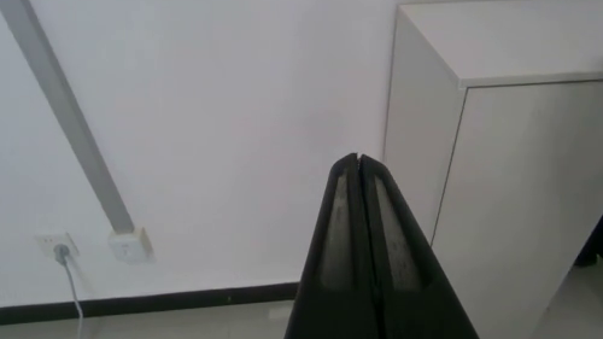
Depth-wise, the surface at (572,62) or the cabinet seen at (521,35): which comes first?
Of the cabinet seen at (521,35) and the surface at (572,62), the one nearer the lens is the surface at (572,62).

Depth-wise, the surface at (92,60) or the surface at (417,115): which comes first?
Of the surface at (417,115) and the surface at (92,60), the one nearer the lens is the surface at (417,115).

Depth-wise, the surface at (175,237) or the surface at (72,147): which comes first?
Of the surface at (72,147) and the surface at (175,237), the one nearer the lens is the surface at (72,147).

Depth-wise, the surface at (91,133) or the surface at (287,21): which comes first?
Of the surface at (287,21) and the surface at (91,133), the one nearer the lens is the surface at (287,21).

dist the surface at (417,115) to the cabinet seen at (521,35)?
Going straight from the surface at (417,115) to the cabinet seen at (521,35) covers 16.0 centimeters.

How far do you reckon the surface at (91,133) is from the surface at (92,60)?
Measured in 3D, the distance from the surface at (91,133) to the surface at (92,60) is 14.1 centimeters.

